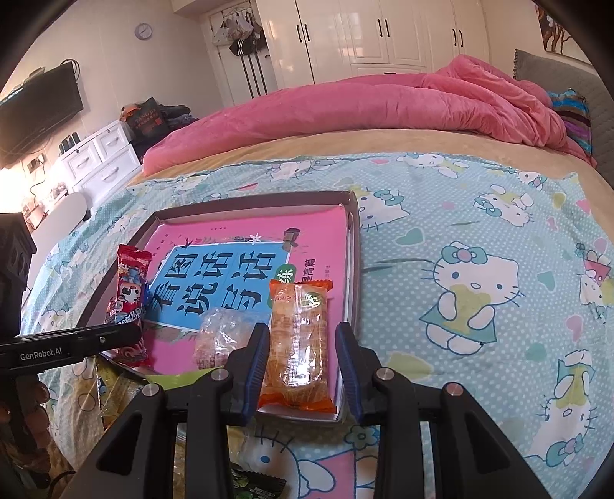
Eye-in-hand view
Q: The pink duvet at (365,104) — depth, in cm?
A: Roughly 46.8 cm from the viewpoint.
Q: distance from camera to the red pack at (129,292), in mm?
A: It's about 170 mm away.
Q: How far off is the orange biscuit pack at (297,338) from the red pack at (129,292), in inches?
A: Around 6.3 in.
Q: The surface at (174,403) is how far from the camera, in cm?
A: Depth: 6.3 cm.
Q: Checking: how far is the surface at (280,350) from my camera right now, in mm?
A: Looks like 140 mm.
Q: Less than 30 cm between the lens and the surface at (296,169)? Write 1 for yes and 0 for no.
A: 0
